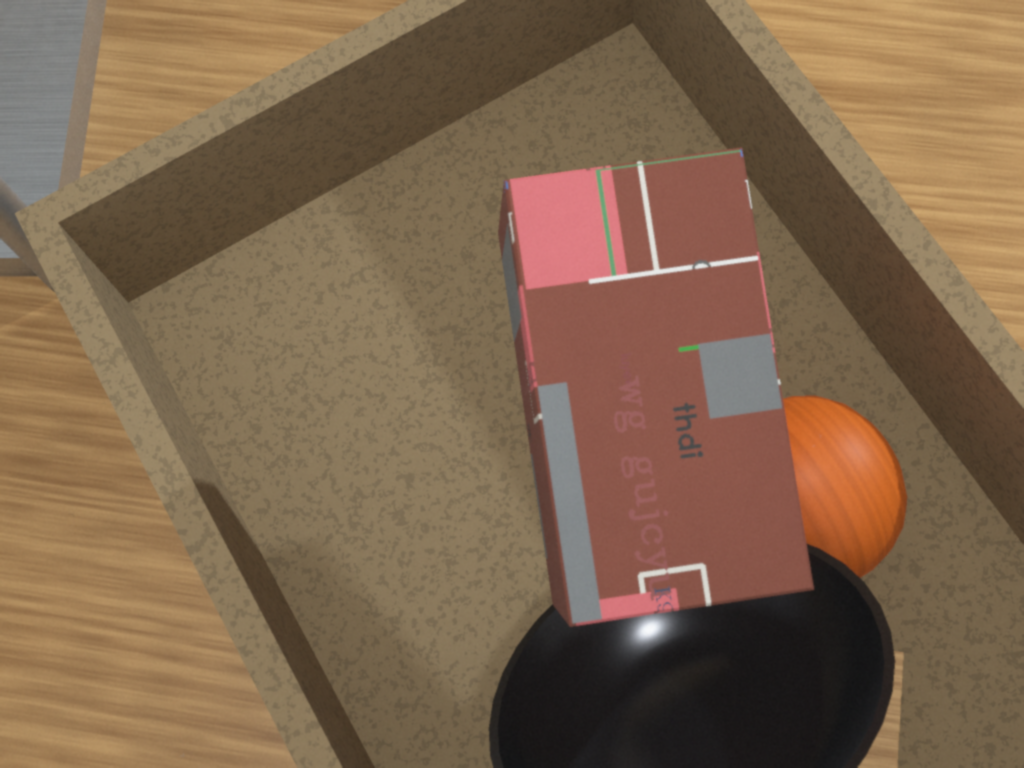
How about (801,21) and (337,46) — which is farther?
(801,21)

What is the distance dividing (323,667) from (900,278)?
9.57 inches

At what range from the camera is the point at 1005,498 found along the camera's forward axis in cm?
47.5

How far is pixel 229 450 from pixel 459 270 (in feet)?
0.37

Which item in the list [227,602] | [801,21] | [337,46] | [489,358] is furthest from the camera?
[801,21]

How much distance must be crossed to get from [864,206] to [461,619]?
201mm

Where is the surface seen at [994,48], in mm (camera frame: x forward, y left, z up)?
(553, -197, 137)

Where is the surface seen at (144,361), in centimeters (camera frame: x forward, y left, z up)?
(48.8, 13.2, 0.8)

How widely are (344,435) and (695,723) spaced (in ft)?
0.58

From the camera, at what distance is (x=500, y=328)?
1.722 ft

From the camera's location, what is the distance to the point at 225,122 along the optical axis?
48.1 cm

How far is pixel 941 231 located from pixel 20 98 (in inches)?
14.78

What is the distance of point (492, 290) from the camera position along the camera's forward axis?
0.53 metres

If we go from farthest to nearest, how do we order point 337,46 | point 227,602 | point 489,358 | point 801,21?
point 801,21
point 489,358
point 337,46
point 227,602

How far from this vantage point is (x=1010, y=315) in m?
0.51

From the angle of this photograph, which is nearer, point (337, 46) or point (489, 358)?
point (337, 46)

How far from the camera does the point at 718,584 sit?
0.36 m

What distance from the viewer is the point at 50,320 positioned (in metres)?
0.54

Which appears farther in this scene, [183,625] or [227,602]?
[183,625]

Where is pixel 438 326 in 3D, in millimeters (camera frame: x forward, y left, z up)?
(527, 29, 22)

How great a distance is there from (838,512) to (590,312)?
119mm

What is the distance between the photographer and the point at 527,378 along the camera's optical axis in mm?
393

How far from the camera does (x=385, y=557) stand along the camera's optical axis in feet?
1.63
